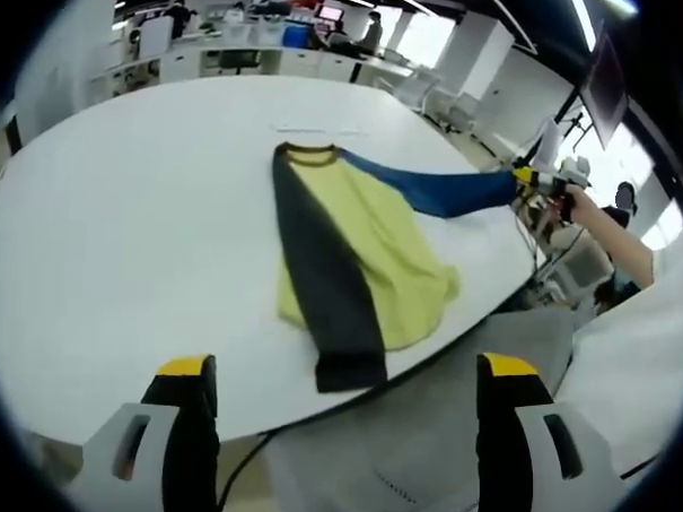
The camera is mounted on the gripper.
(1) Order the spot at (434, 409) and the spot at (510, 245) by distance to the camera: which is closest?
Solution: the spot at (434, 409)
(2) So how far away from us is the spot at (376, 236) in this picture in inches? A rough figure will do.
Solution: 15 in
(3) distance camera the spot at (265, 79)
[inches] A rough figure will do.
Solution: 30 in
